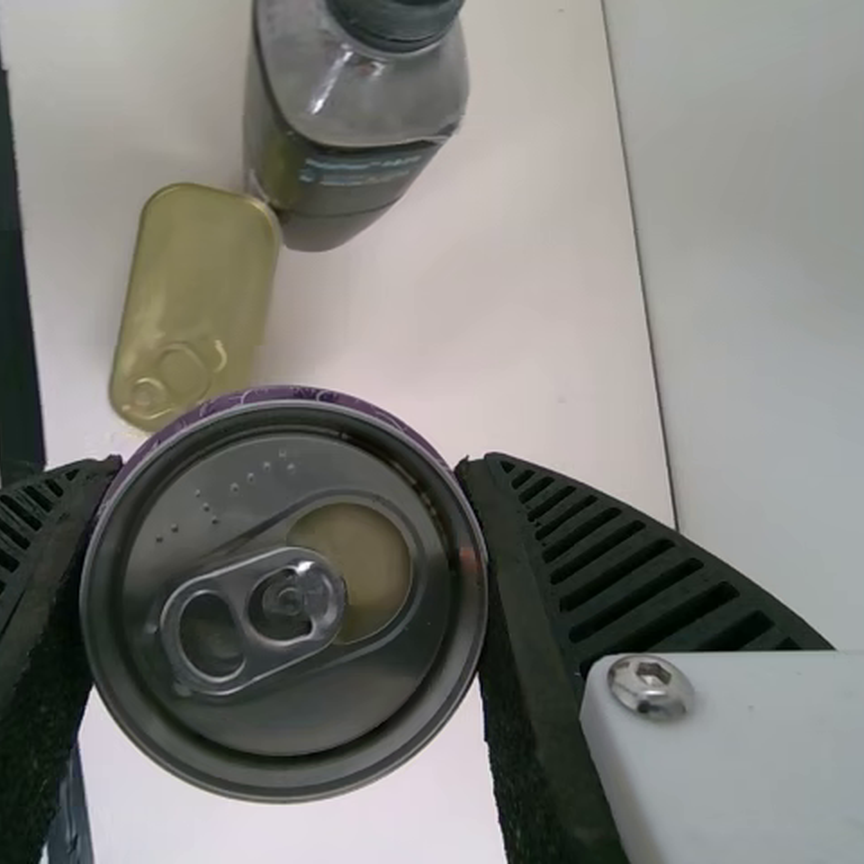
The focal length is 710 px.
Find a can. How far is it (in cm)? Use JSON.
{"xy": [285, 585], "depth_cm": 9.3}
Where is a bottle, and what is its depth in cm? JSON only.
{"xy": [357, 81], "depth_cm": 20.4}
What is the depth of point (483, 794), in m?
0.334
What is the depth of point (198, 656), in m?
0.093
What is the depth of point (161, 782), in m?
0.305
